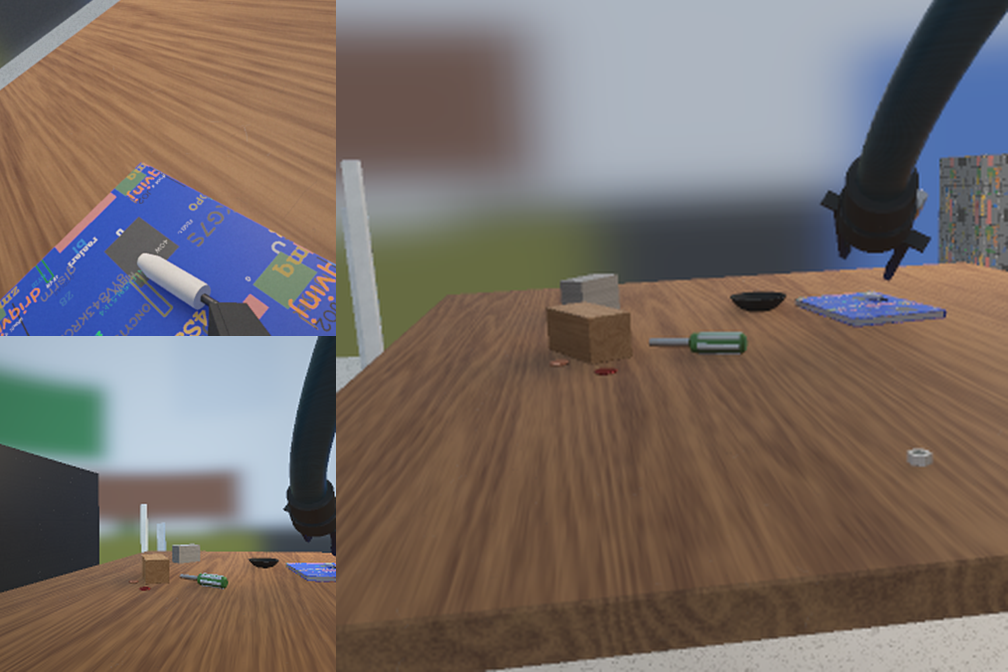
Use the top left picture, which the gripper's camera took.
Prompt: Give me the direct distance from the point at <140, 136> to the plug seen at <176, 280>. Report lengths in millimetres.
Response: 131

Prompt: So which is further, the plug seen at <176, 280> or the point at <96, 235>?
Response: point at <96, 235>

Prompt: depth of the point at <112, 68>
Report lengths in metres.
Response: 0.346

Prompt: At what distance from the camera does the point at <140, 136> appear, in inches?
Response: 9.7

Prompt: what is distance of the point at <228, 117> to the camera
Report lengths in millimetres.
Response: 222

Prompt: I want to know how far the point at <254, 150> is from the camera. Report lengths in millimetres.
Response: 193

